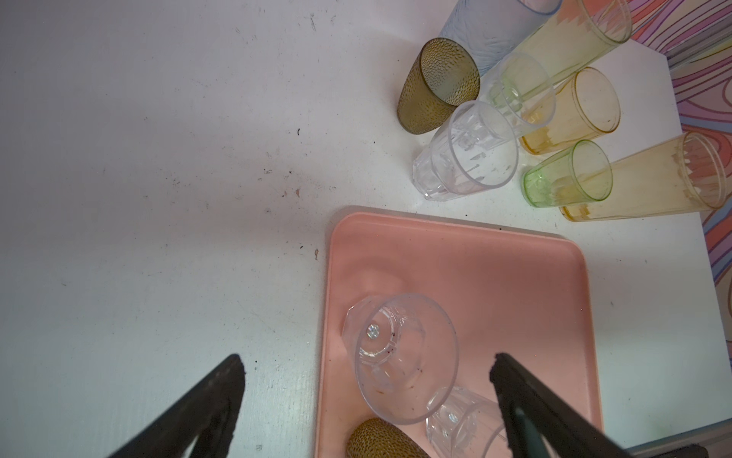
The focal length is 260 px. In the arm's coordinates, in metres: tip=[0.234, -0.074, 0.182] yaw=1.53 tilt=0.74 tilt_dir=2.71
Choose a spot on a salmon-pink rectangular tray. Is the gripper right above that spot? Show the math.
Salmon-pink rectangular tray: pixel (507, 282)
Spot straight below the gripper: (308, 318)
Offset right in the image ≈ 0.255 m
Offset up in the image ≈ 0.031 m
Image right, in the arm's axes = (cos(yaw), sin(yaw)) = (cos(1.53), sin(1.53)) = (0.041, 0.999)
Image up, in the arm's axes = (-sin(yaw), cos(yaw)) = (-0.999, 0.041)
Move = offset right × image right + offset up × image up = 0.255 × (0.041, 0.999) + 0.031 × (-0.999, 0.041) = (-0.021, 0.256) m
Goal = tip + move = (0.234, -0.074) + (-0.021, 0.256) = (0.213, 0.182) m
Length of the move = √((-0.021)² + 0.256²) = 0.257 m
Lined up (within 0.02 m)? 0.257 ≥ 0.02, so no
